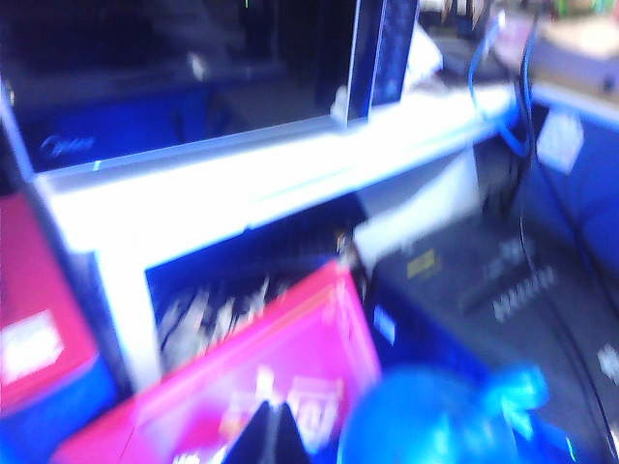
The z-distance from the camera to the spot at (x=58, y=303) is 519mm.
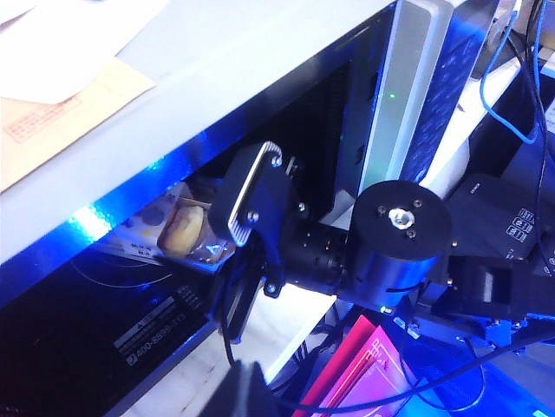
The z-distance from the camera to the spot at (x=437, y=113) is 344mm.
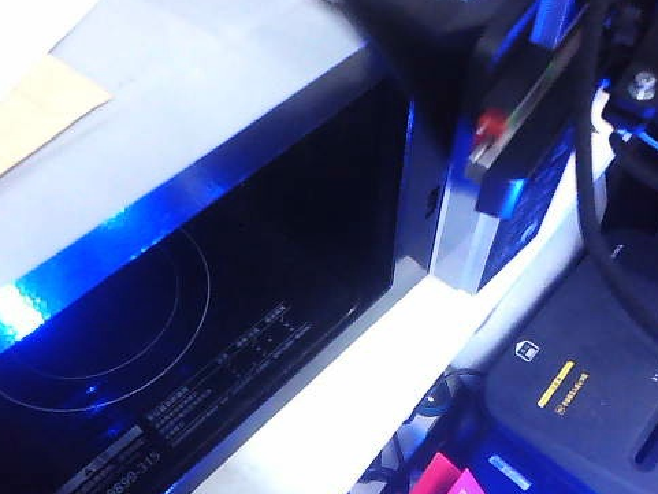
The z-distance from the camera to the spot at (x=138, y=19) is 233mm.
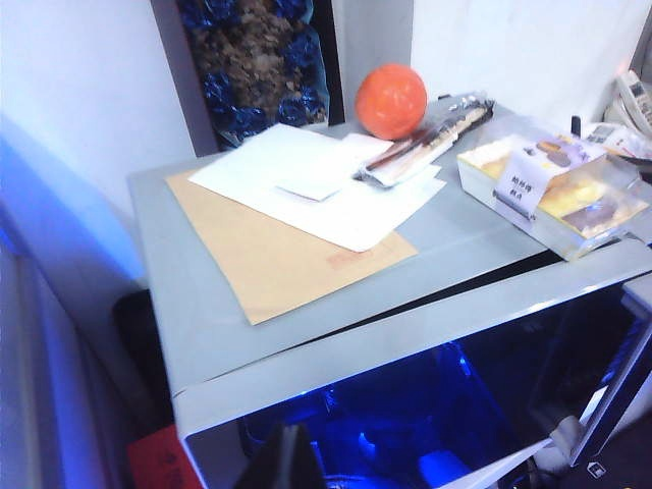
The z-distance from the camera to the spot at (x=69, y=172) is 729mm.
